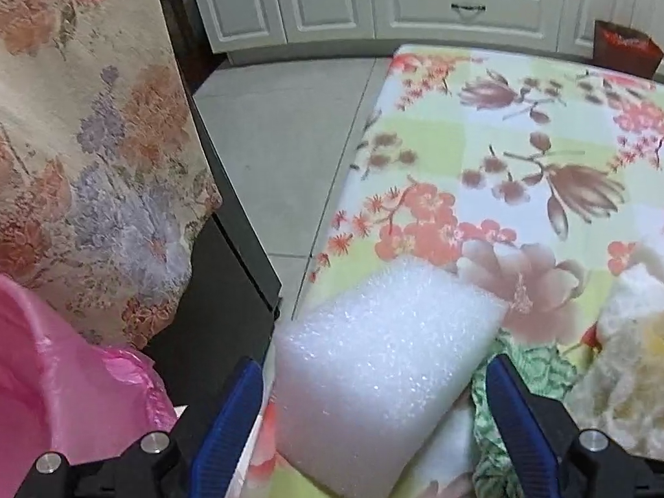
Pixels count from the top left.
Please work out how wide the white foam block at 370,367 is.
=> 5.8 centimetres
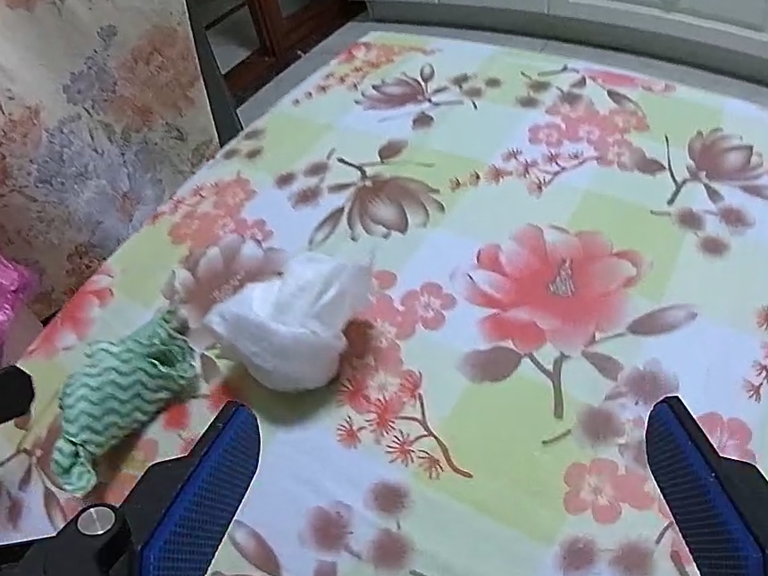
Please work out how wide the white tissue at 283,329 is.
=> 4.3 centimetres
